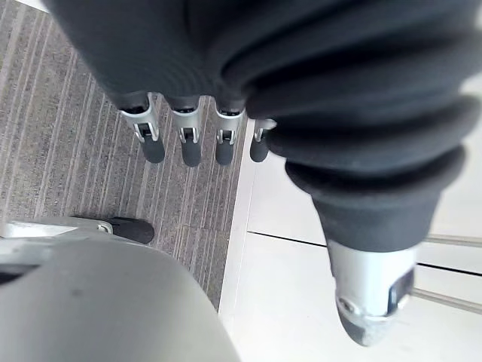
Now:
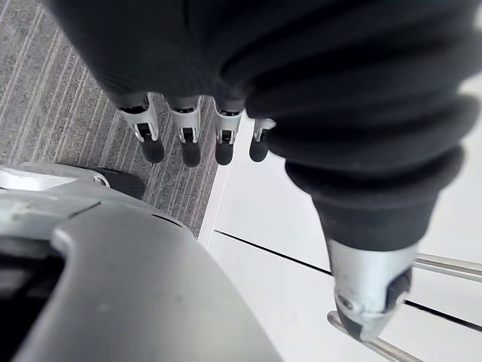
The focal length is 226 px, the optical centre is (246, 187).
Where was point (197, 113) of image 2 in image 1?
on the gripper
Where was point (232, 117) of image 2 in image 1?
on the gripper
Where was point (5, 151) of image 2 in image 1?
[61, 184]
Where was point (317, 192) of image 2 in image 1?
on the gripper
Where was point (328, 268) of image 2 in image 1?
hidden
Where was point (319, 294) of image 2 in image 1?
hidden
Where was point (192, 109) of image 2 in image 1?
on the gripper
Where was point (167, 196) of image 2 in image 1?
[200, 206]
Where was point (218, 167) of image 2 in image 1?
[239, 174]
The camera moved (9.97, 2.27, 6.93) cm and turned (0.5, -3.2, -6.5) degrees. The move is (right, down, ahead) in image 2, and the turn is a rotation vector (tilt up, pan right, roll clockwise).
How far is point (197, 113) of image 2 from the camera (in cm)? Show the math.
Match in image 1: it moves with the camera, so can't triangulate
Depth by eye ≈ 15.7 cm
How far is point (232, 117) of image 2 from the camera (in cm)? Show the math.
Match in image 1: it moves with the camera, so can't triangulate
Depth by eye ≈ 13.9 cm
